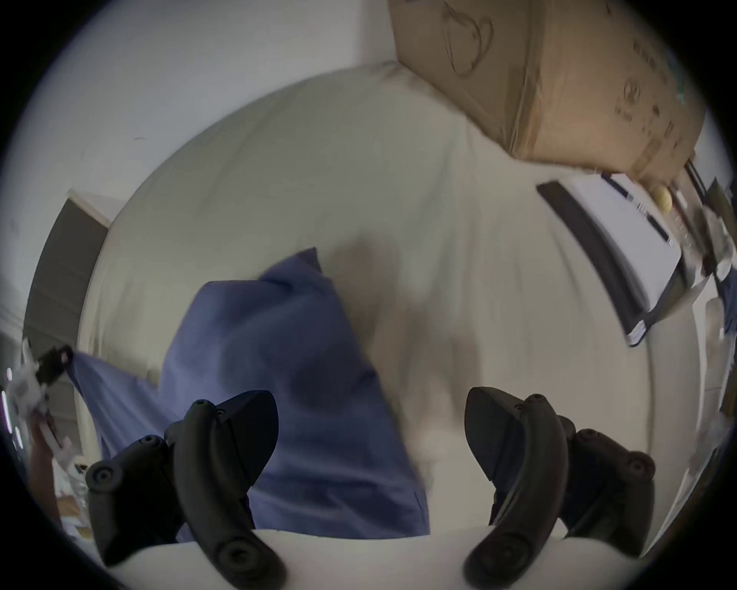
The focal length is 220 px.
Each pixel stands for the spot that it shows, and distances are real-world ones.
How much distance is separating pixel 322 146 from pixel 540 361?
0.878 ft

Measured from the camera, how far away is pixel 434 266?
129mm

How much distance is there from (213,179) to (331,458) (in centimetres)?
34.2

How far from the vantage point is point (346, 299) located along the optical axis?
130mm

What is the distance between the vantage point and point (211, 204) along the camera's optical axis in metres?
0.201

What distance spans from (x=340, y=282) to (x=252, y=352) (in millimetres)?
72

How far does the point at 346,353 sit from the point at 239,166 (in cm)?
27.3

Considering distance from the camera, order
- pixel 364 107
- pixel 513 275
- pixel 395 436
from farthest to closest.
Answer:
pixel 364 107 → pixel 513 275 → pixel 395 436

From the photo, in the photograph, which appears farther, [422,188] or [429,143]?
[429,143]

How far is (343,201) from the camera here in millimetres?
160

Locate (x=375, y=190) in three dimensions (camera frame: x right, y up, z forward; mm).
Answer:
(6, 82, 159)

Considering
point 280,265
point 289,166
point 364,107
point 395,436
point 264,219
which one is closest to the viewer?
point 395,436

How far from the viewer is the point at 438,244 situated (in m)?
0.134

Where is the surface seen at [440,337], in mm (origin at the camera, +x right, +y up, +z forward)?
(39, -23, 114)

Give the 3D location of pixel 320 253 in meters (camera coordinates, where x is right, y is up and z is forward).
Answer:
(-0.033, 0.029, 0.146)

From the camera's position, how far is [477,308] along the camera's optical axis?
0.381 feet

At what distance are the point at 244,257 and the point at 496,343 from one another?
0.189 metres

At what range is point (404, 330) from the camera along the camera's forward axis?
0.119m

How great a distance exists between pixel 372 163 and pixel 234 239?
0.462 ft

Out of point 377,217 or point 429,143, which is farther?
point 429,143

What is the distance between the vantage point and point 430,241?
0.135 metres

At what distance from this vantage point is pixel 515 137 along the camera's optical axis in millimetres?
141

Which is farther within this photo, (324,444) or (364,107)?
(364,107)
